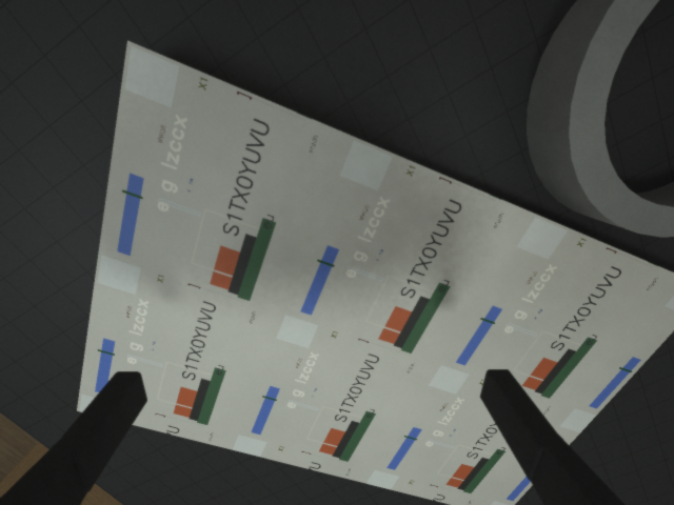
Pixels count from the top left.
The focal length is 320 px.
Query: How far off is the book @ x=343, y=296 from whoever took this picture, in inches? Leave out the unit.
Result: 5.2
Query: What's the range from the camera to the surface at x=301, y=379, in inches? Leave out the unit.
Result: 5.9
Query: How far off is the surface at x=173, y=247 from whoever took this picture, in inches? Leave out the unit.
Result: 4.9
Query: Estimate how far from the lens the surface at x=451, y=264 is. Answer in inches. Leave out the unit.
Result: 5.1
Query: From this vantage point, how far off is the surface at x=63, y=226, in inches? Leave out the unit.
Result: 5.3
Query: Is the surface at x=338, y=21 out past 3 inches from the camera? Yes or no?
Result: Yes.
Query: How far are the surface at x=365, y=223 and the book @ x=343, y=296 from each other, in inches? Leave out the unit.
Result: 1.3
Query: If I'm looking through this camera, how far away is the surface at x=38, y=44, in inches? Leave out the unit.
Result: 4.4
